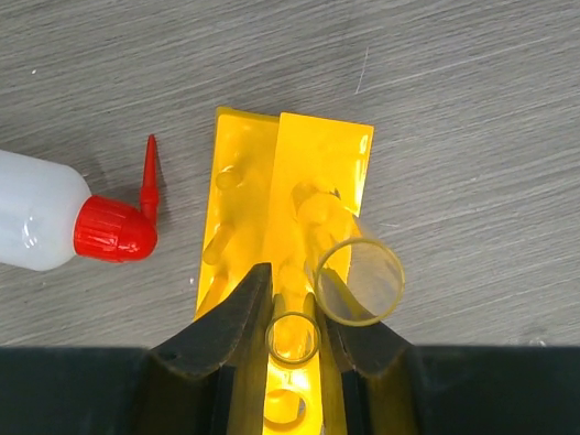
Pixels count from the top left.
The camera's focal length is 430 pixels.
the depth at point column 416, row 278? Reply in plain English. Estimated at 27.9 centimeters.
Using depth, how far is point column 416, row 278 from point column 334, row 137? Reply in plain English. The distance is about 14.6 centimeters.
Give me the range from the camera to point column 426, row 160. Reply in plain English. I'd say 26.7 centimeters.
